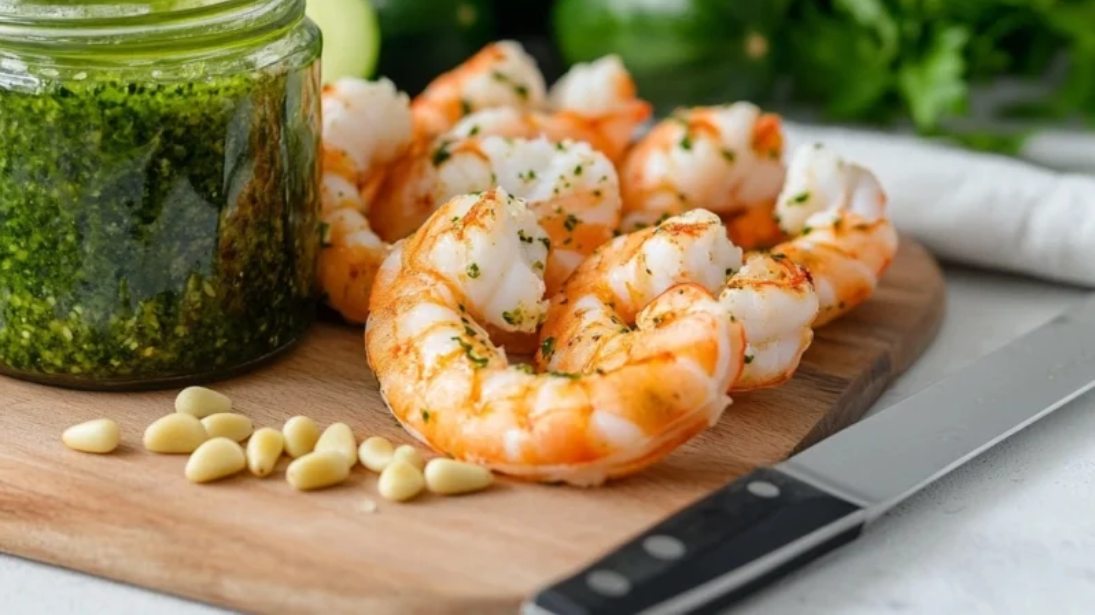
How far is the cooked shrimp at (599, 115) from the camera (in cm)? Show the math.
Opposite edges: (564, 74), (642, 133)
True size ≈ 2.2 cm
Size in pixels = √((642 − 564)² + (133 − 74)²) = 98 px
Focal length ≈ 3770 px
Depth = focal length × true size / size in pixels = 3770 × 2.2 / 98 = 84.6 cm
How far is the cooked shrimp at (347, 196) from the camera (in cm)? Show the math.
Opposite edges: (366, 79), (361, 323)
True size ≈ 5.3 cm
Size in pixels = √((366 − 361)² + (323 − 79)²) = 244 px
Depth = focal length × true size / size in pixels = 3770 × 5.3 / 244 = 81.9 cm
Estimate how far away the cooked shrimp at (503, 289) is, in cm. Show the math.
Opposite edges: (380, 267), (712, 426)
True size ≈ 7.1 cm
Size in pixels = √((712 − 380)² + (426 − 267)²) = 368 px
Depth = focal length × true size / size in pixels = 3770 × 7.1 / 368 = 72.7 cm
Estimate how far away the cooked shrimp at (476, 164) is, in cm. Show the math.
Opposite edges: (408, 169), (611, 237)
True size ≈ 4.6 cm
Size in pixels = √((611 − 408)² + (237 − 169)²) = 214 px
Depth = focal length × true size / size in pixels = 3770 × 4.6 / 214 = 81.0 cm
